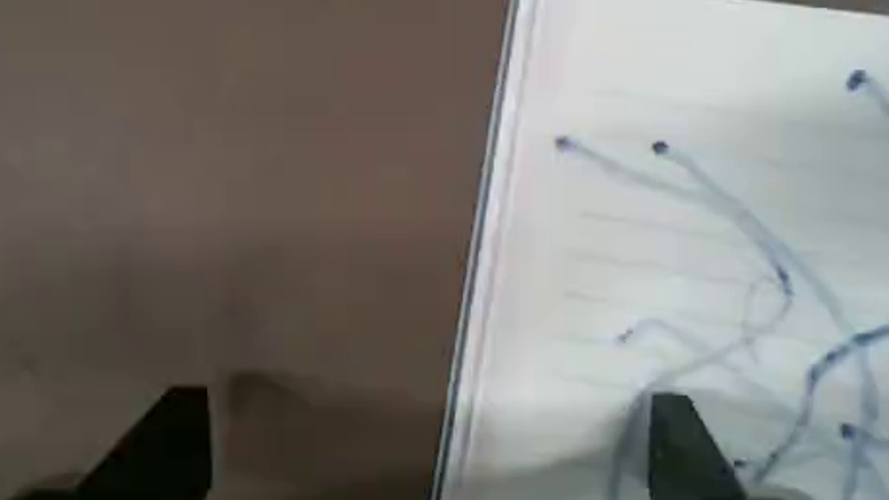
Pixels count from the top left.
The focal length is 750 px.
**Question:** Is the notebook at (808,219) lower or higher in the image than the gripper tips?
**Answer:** Higher

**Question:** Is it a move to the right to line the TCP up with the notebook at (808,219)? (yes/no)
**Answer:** Yes

